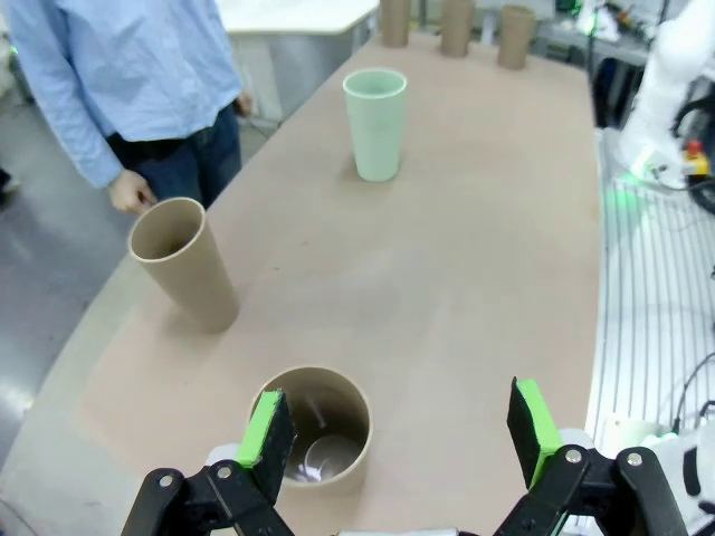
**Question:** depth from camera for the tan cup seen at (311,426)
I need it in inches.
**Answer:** 14.8

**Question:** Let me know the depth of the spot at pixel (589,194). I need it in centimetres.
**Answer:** 60.0

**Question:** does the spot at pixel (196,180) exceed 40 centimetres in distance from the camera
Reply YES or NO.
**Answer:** YES.

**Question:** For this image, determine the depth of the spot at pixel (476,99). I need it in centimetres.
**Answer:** 78.0

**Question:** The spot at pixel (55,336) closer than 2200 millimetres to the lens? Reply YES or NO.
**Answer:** YES.

